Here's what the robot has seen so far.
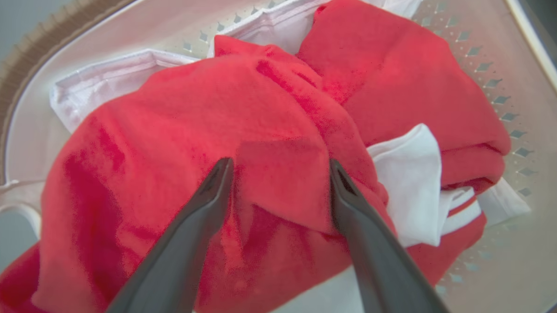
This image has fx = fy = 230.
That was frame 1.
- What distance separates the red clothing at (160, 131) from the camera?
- 10.2 cm
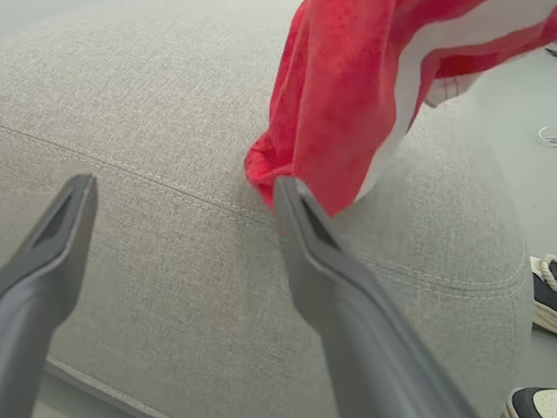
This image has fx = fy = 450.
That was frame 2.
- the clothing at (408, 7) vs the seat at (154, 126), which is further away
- the seat
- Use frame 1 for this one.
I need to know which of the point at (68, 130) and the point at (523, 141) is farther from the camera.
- the point at (523, 141)
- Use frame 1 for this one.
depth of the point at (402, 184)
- 11.6 cm
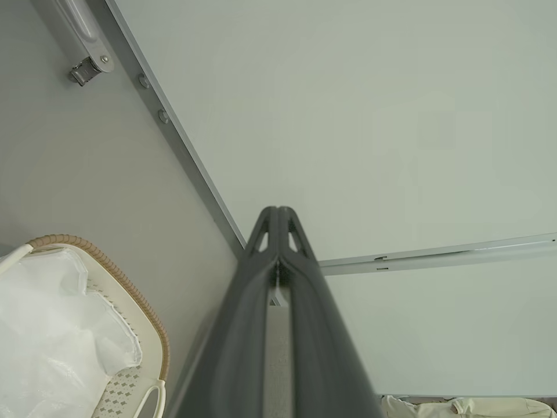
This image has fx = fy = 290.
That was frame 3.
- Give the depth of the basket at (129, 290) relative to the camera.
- 40.6 cm
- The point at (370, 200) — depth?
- 74.5 cm
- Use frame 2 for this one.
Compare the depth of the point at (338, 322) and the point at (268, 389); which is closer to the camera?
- the point at (338, 322)
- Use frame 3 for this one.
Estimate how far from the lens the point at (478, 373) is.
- 118.1 cm
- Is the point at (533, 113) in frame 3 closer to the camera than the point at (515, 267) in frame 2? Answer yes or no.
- no
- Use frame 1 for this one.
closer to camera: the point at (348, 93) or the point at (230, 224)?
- the point at (230, 224)
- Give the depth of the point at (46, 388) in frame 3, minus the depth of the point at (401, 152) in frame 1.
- 25.1 cm
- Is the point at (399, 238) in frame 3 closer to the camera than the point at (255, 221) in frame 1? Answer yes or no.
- no
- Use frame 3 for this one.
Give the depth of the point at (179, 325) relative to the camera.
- 69.3 cm
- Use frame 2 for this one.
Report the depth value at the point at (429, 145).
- 39.2 cm
